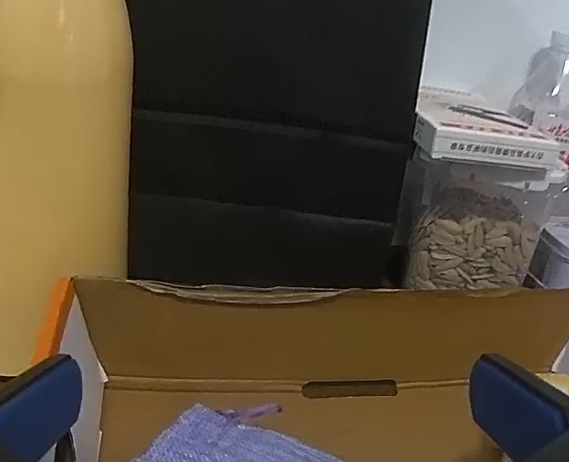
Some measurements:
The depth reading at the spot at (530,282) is 19.5 in.
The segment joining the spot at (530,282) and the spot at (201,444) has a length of 13.8 in.
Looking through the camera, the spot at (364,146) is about 16.8 in away.
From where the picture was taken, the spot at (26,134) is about 10.7 in away.
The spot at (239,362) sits 13.2 in from the camera.
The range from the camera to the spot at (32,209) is 11.3 in.
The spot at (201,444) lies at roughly 9.9 in from the camera.
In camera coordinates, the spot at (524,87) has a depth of 21.1 in.
